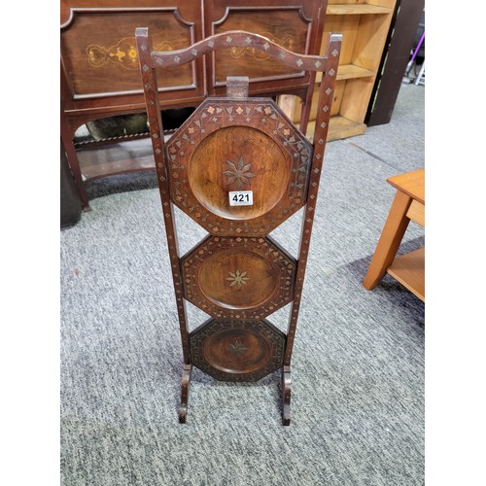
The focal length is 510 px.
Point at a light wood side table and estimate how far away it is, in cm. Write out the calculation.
Location: (396, 233)
Opposite edges: (396, 279), (410, 172)
Apparent size = √((410 − 396)² + (279 − 172)²) = 108 px
Real size ≈ 33.8 cm
Distance = focal length × real size / apparent size = 510 × 33.8 / 108 = 159.6 cm
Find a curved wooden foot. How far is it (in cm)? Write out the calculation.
Location: (185, 393)
Opposite edges: (182, 423), (188, 364)
Apparent size = √((188 − 182)² + (423 − 364)²) = 59 px
Real size ≈ 15.6 cm
Distance = focal length × real size / apparent size = 510 × 15.6 / 59 = 134.8 cm
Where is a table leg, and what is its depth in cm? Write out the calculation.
Location: (389, 240)
Opposite edges: (369, 290), (406, 194)
Apparent size = √((406 − 369)² + (290 − 194)²) = 103 px
Real size ≈ 32.1 cm
Distance = focal length × real size / apparent size = 510 × 32.1 / 103 = 158.9 cm
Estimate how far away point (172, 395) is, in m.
1.413
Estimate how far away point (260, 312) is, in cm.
118.1
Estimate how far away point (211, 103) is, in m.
0.904
